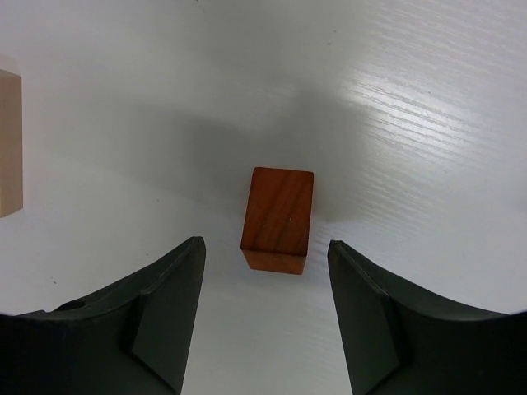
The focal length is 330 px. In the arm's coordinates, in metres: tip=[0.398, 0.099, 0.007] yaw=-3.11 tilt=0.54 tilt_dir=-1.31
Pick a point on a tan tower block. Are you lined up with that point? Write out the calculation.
Tan tower block: pixel (7, 143)
Where the gripper would land: (263, 248)
Error right in the image ≈ -0.133 m
Error up in the image ≈ 0.044 m
Image right, in the arm's axes = (cos(yaw), sin(yaw)) = (cos(-3.11), sin(-3.11)) = (-1.000, -0.032)
Image up, in the arm's axes = (-sin(yaw), cos(yaw)) = (0.032, -1.000)
Move = error right × image right + error up × image up = -0.133 × (-1.000, -0.032) + 0.044 × (0.032, -1.000) = (0.134, -0.040) m
New position = tip + move = (0.398, 0.099) + (0.134, -0.040) = (0.532, 0.059) m
Length of the move = √(0.134² + (-0.040)²) = 0.140 m
Lined up (within 0.02 m)? 0.140 ≥ 0.02, so no
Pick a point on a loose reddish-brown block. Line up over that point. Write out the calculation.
Loose reddish-brown block: pixel (278, 216)
Where the gripper would land: (263, 248)
Error right in the image ≈ 0.008 m
Error up in the image ≈ 0.016 m
Image right, in the arm's axes = (cos(yaw), sin(yaw)) = (cos(-3.11), sin(-3.11)) = (-1.000, -0.032)
Image up, in the arm's axes = (-sin(yaw), cos(yaw)) = (0.032, -1.000)
Move = error right × image right + error up × image up = 0.008 × (-1.000, -0.032) + 0.016 × (0.032, -1.000) = (-0.007, -0.016) m
New position = tip + move = (0.398, 0.099) + (-0.007, -0.016) = (0.391, 0.083) m
Length of the move = √((-0.007)² + (-0.016)²) = 0.017 m
Lined up before the move (within 0.02 m)? 0.017 < 0.02, so yes
